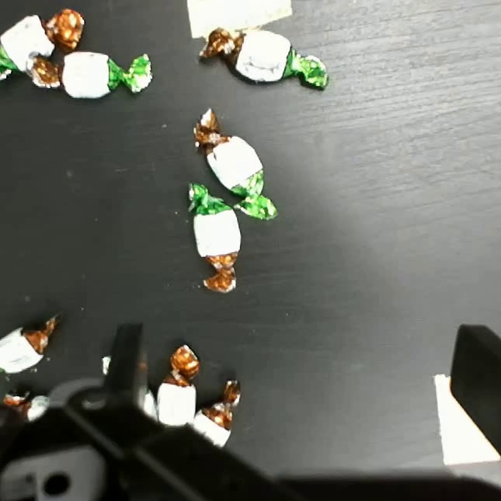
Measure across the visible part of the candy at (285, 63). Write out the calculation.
Actual size ~ 6.1 cm
Opposite edges: (208, 38), (328, 78)
Size in pixels = sqrt((328 - 208)**2 + (78 - 38)**2) = 126 px
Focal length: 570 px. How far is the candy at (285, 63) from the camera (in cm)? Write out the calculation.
Depth = focal length * actual size / size in pixels = 570 * 6.1 / 126 = 27.6 cm
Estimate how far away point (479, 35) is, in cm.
27.0
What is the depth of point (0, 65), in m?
0.287
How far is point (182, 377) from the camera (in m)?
0.306
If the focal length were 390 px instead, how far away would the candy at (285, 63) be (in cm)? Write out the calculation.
Depth = focal length * actual size / size in pixels = 390 * 6.1 / 126 = 18.9 cm
